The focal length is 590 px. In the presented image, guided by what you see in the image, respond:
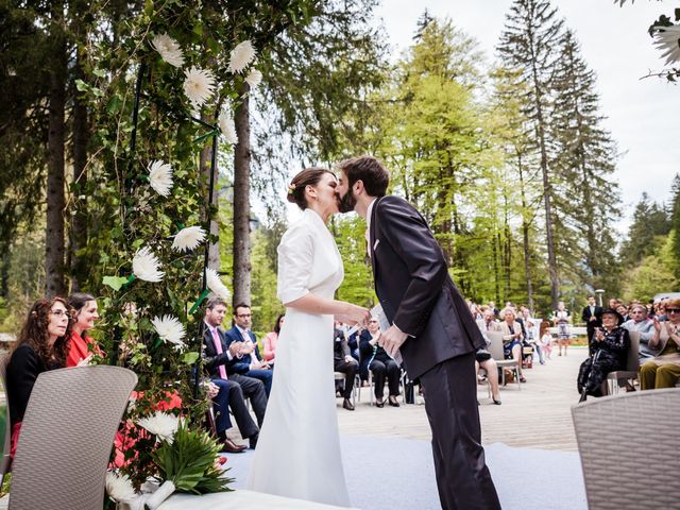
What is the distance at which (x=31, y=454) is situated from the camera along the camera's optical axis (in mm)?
2031

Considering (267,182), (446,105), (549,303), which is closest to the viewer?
(267,182)

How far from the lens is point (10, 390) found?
3527 mm

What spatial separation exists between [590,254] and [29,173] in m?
32.5

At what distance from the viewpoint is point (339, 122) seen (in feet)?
37.8

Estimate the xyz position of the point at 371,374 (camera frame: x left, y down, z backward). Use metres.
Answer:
(-0.53, 2.01, -9.95)

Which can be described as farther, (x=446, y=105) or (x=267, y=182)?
(x=446, y=105)

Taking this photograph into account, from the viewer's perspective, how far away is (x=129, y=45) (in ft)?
8.34

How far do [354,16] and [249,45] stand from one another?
950cm

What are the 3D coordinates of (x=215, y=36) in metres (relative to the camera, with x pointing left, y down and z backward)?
(0.60, -1.05, -2.83)

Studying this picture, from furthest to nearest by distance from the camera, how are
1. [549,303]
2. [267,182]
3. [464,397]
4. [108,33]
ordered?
[549,303] > [267,182] > [108,33] > [464,397]

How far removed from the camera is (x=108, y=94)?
2723mm

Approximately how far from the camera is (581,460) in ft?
4.37

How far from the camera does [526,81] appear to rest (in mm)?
31703

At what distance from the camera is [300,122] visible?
11430 millimetres

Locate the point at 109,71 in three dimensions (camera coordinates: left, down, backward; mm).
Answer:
(1030, -821, -2648)

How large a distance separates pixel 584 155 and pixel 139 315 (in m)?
39.8

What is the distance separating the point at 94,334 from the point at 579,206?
116 feet

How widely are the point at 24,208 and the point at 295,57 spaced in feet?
21.0

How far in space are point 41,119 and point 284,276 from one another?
416 inches

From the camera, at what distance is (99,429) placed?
1.97 m

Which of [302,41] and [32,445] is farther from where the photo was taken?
[302,41]

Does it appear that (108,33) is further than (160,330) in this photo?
Yes
